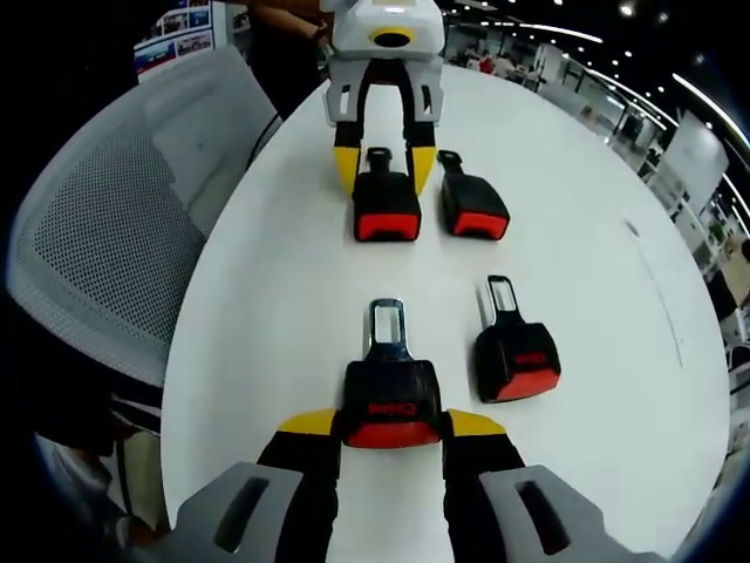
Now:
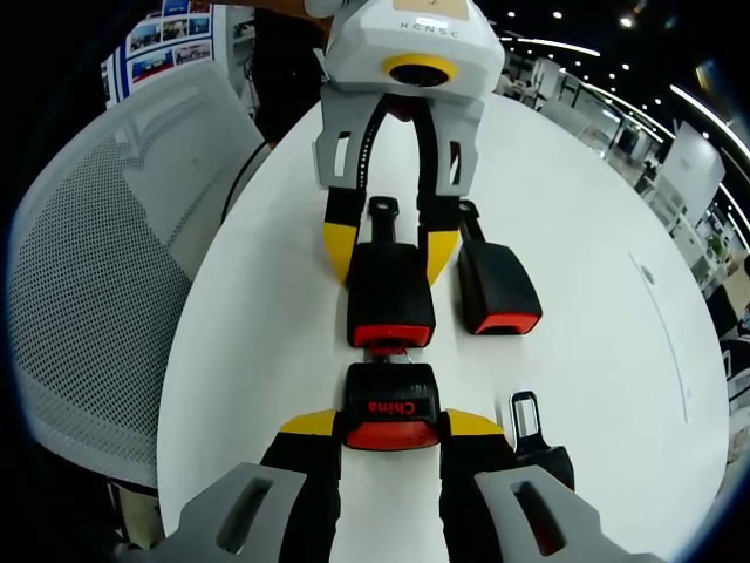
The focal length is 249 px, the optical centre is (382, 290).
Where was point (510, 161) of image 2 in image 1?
[495, 127]
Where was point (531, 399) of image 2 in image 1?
[506, 282]
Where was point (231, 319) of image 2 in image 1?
[255, 231]
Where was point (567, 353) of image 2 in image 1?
[542, 262]
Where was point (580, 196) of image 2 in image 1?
[563, 158]
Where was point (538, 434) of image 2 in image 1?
[516, 311]
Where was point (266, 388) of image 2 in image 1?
[282, 274]
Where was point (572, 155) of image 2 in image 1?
[562, 128]
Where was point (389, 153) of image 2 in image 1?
[380, 118]
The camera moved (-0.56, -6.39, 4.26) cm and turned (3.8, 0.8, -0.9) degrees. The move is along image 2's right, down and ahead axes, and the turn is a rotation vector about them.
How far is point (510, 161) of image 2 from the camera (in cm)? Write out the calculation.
In image 1: (495, 127)
Lens distortion: too large to triangulate
Depth by eye ~ 36.3 cm
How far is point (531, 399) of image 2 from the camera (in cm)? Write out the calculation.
In image 1: (506, 282)
Lens distortion: too large to triangulate
Depth by eye ~ 13.3 cm
